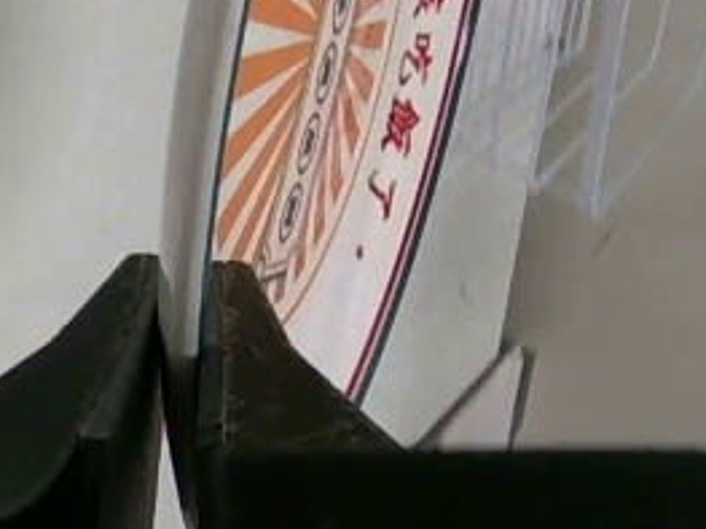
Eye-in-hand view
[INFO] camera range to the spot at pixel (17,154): 0.349 m
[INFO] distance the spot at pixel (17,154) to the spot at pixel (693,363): 0.787 m
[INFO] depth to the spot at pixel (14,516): 0.054 m
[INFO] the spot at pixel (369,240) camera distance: 0.225 m
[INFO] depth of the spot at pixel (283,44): 0.165 m
